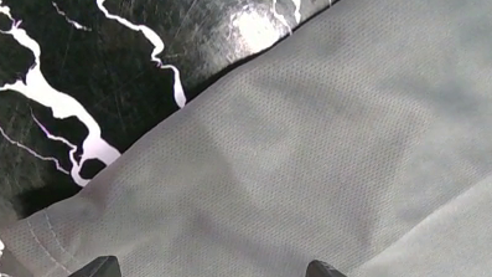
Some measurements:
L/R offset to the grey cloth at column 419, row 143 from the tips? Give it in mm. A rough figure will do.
right 81
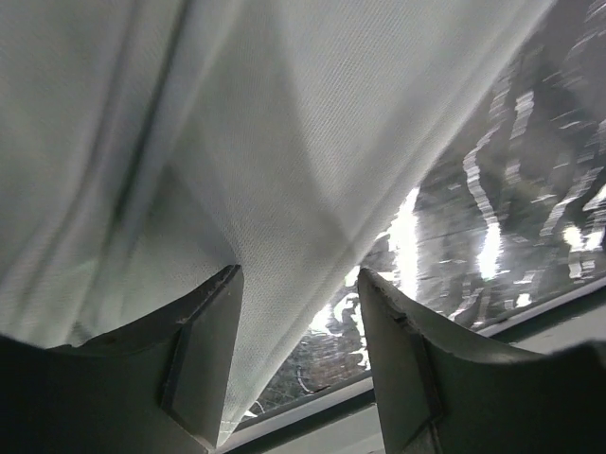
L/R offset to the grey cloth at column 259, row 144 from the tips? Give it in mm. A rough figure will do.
left 14
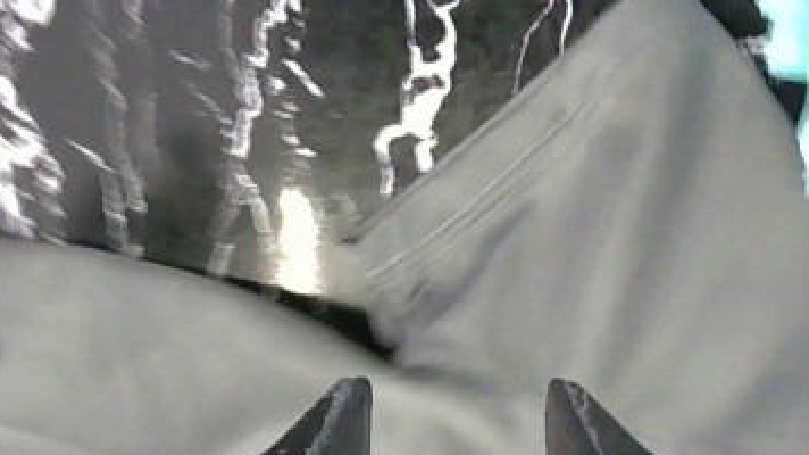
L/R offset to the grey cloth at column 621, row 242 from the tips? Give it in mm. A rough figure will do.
right 50
